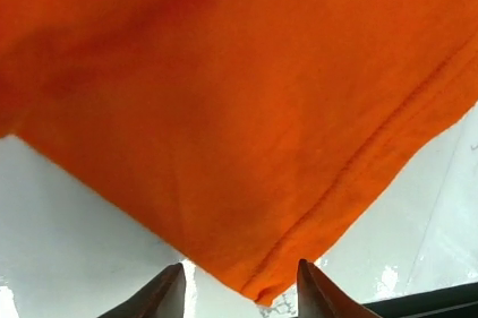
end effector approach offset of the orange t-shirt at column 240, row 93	3 cm.
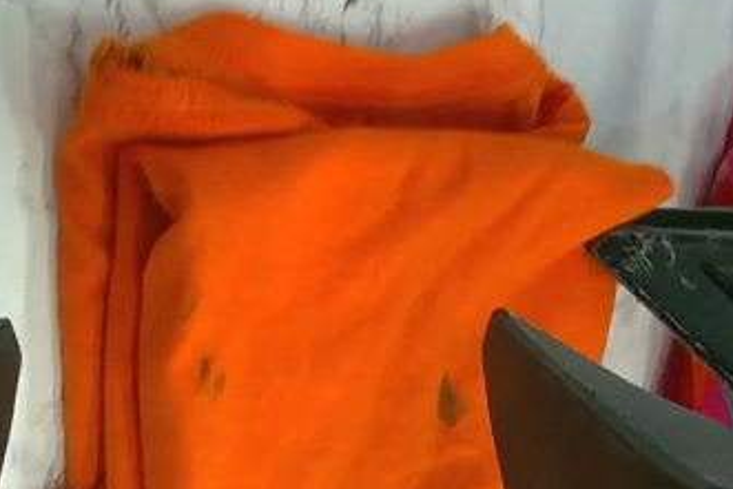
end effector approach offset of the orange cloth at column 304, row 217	6 cm.
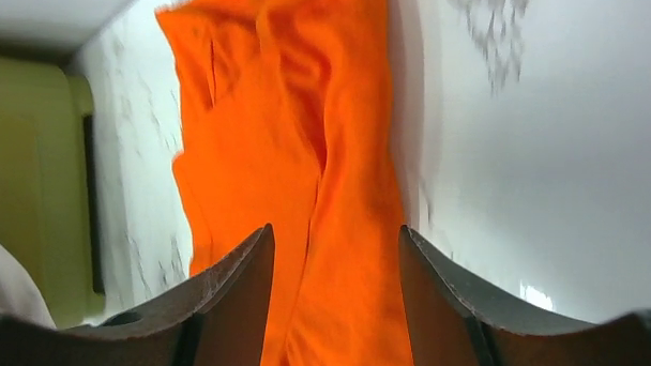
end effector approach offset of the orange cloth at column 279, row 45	11 cm.
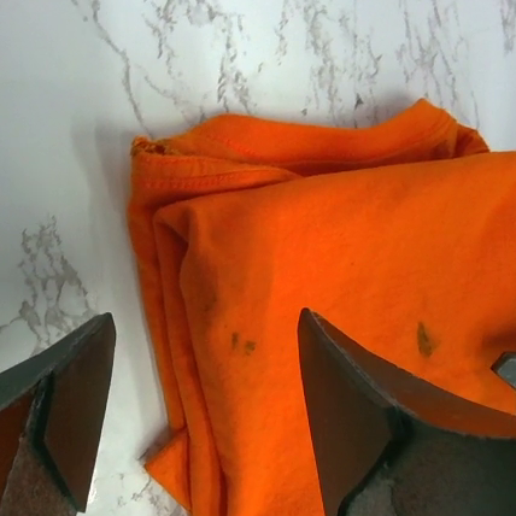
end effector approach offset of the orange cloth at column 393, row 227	6 cm.
